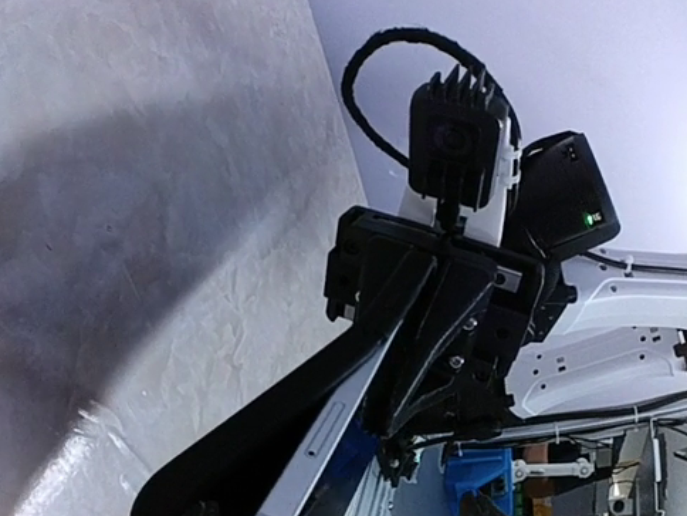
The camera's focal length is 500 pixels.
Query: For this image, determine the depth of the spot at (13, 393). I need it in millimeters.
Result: Close to 143mm.
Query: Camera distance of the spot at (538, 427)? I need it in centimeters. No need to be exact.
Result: The spot at (538, 427) sits about 79cm away.
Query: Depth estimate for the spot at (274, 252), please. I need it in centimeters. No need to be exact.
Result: Maybe 36cm.
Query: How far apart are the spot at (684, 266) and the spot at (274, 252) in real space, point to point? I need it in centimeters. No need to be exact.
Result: Around 34cm.
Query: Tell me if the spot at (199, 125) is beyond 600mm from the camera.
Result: no
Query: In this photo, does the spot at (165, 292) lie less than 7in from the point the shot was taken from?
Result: no
